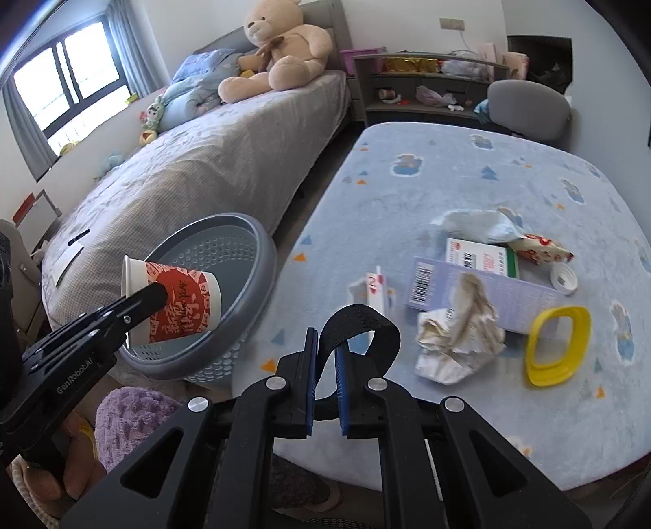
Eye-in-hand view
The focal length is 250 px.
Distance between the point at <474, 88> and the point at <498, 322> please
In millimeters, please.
Roughly 1560 mm.

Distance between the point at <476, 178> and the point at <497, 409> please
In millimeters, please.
Roughly 343 mm.

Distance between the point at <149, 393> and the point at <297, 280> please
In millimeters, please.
Roughly 284 mm.

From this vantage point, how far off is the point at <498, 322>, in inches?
Roughly 6.6 in.

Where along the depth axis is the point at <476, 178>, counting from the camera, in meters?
Roughly 0.336 m.

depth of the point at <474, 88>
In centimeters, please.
Roughly 97.1 cm.

